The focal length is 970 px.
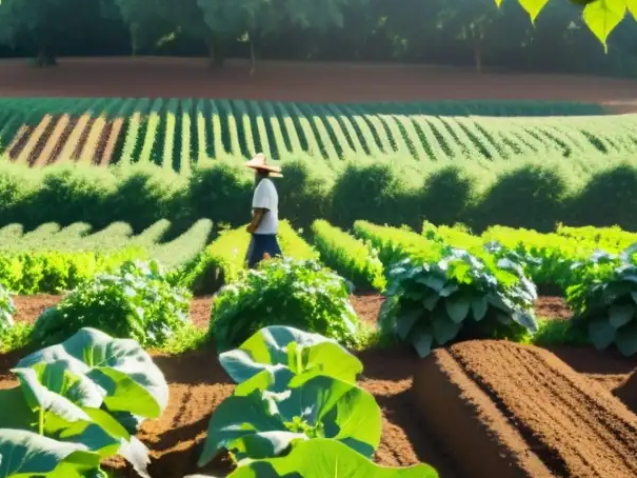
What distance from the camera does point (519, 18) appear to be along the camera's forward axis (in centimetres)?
5662

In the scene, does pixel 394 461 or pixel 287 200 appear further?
pixel 287 200

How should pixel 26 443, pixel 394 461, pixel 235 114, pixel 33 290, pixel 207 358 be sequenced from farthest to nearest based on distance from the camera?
pixel 235 114, pixel 33 290, pixel 207 358, pixel 394 461, pixel 26 443

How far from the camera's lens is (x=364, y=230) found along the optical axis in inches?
742

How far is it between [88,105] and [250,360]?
38772mm

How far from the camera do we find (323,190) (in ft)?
79.8

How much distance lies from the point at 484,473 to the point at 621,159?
22955 millimetres

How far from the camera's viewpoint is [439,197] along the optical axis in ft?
80.2

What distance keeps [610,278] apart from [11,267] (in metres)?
7.06

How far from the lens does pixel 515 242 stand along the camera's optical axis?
1398 cm

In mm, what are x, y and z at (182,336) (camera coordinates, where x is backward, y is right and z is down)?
(-7923, -1115, 799)

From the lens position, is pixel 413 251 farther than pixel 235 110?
No

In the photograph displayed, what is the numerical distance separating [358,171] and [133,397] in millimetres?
20739

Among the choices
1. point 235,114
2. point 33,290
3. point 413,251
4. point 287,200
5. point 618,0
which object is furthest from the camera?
point 235,114

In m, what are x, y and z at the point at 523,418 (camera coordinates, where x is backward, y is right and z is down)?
(-4.25, 0.88, 0.77)

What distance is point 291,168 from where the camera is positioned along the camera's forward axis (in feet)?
79.4

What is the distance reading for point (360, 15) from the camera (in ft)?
191

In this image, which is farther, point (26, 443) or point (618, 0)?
point (26, 443)

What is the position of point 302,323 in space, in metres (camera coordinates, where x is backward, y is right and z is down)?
(-6.92, -0.11, 0.60)

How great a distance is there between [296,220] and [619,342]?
17157 millimetres

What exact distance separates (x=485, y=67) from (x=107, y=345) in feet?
195

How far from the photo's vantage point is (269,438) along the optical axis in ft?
10.5

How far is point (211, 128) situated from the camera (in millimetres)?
37444
